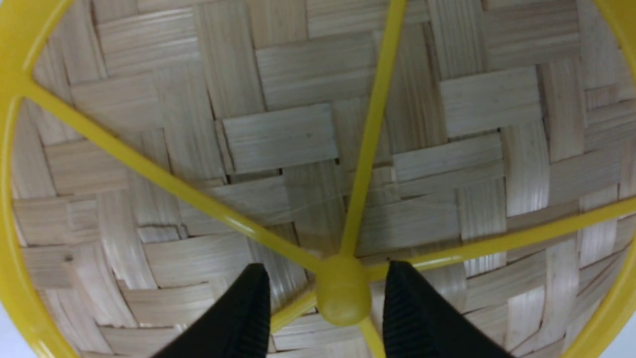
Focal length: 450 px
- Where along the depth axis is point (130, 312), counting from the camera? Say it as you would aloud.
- one hundred thirty-four millimetres
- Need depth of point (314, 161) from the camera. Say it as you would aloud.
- one hundred twenty millimetres
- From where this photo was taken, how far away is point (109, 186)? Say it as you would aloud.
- one hundred twenty-three millimetres
